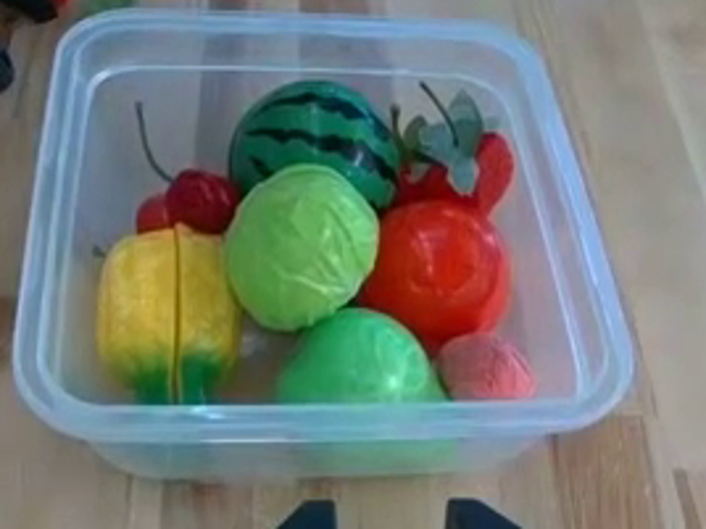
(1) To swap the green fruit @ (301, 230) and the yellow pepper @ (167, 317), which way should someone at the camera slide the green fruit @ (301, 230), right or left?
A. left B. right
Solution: A
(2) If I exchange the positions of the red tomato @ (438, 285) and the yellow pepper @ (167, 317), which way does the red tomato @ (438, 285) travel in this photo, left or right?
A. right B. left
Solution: B
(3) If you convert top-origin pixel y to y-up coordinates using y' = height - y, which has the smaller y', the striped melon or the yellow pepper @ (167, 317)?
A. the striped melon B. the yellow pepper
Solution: B
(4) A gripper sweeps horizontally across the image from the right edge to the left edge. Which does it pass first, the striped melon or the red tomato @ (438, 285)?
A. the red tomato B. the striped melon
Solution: A
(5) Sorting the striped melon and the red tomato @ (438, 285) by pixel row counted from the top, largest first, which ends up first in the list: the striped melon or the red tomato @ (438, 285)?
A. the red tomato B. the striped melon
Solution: A
